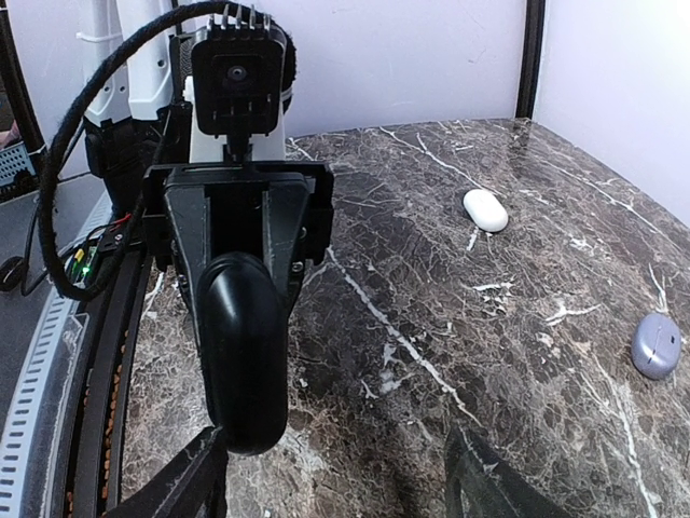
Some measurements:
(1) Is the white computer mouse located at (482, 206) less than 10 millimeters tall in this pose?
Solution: No.
